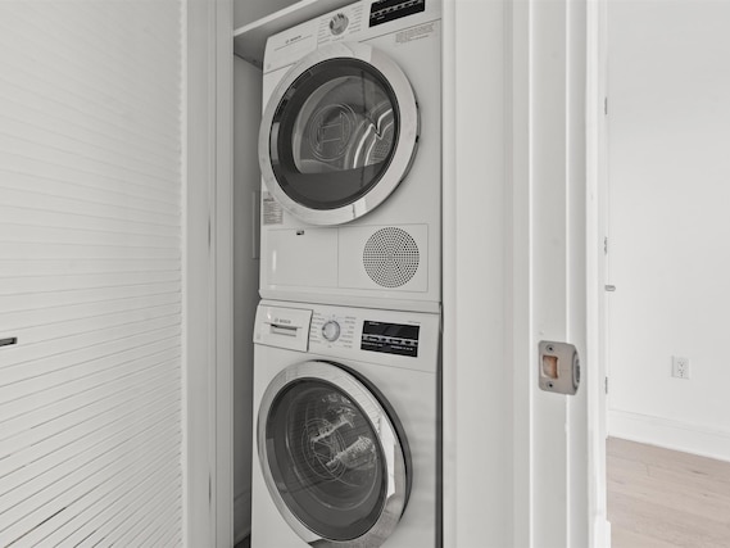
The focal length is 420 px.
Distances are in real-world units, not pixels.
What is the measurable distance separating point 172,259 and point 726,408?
276 centimetres

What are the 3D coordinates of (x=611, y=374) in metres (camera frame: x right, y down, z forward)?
(1.47, 0.60, 2.59)

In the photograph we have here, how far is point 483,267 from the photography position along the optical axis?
32.4 inches

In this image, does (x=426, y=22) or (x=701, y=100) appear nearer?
(x=426, y=22)

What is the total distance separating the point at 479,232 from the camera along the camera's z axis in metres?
0.82

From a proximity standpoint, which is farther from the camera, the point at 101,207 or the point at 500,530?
the point at 101,207

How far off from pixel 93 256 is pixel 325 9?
40.9 inches

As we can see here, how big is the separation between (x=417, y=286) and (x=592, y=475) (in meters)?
0.56

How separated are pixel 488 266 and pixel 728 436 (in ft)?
7.63

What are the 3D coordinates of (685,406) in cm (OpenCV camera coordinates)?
(174, 72, 236)

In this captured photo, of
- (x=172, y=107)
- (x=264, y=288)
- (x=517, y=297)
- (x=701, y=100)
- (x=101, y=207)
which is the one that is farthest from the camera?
(x=701, y=100)

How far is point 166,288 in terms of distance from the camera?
1.20 meters

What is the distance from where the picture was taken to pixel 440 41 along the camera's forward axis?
1.10m

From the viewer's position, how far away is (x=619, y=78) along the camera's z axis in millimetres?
2525

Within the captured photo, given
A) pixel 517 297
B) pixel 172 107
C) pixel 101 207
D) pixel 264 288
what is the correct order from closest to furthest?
pixel 517 297, pixel 101 207, pixel 172 107, pixel 264 288

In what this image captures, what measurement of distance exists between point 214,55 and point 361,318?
38.7 inches

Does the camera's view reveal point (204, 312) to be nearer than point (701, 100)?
Yes

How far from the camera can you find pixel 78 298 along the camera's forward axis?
3.13ft

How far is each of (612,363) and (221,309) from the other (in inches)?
91.0

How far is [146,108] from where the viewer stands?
3.69ft

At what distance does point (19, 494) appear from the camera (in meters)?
0.83

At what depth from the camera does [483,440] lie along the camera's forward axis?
0.83 m

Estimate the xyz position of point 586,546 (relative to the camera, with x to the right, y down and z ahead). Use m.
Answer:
(0.37, 0.46, 0.73)
